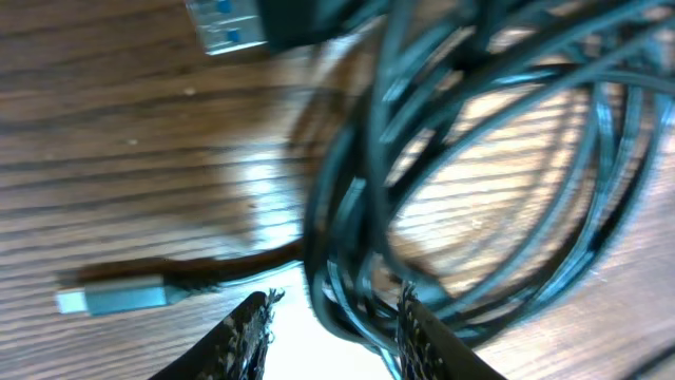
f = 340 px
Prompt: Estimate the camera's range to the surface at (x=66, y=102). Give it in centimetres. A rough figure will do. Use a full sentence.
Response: Measured from the camera, the surface at (x=66, y=102) is 8 cm away.

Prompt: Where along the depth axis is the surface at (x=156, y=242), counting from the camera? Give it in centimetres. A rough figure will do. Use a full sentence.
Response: The distance between the lens and the surface at (x=156, y=242) is 10 cm.

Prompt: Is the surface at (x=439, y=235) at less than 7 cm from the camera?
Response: nope

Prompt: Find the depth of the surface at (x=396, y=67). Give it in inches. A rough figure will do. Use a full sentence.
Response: Seen from the camera, the surface at (x=396, y=67) lies at a depth of 3 in.

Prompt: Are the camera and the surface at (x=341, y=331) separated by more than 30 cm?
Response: nope

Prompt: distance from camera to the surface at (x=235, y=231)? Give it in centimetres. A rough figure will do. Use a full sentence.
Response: The distance from the camera to the surface at (x=235, y=231) is 10 cm.

